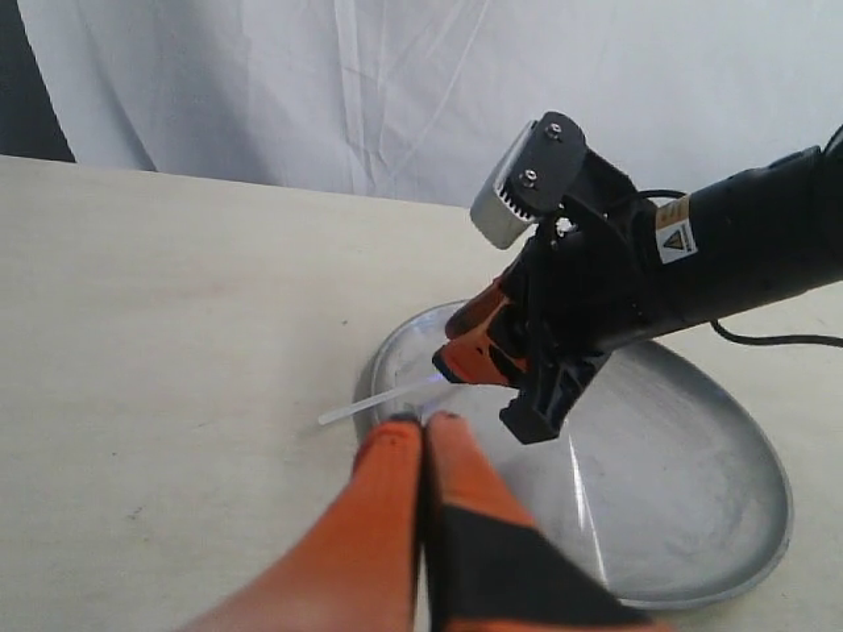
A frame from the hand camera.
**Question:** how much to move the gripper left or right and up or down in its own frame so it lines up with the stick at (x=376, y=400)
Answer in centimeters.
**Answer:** left 2.8 centimeters, then down 12.9 centimeters

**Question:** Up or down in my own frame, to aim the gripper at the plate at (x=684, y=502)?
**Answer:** down

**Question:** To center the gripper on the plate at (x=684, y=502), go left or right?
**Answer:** right

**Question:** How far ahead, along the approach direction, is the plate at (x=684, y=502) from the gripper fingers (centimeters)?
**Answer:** about 21.2 centimeters

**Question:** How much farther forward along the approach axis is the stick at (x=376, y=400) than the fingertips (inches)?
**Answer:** about 9.4 inches

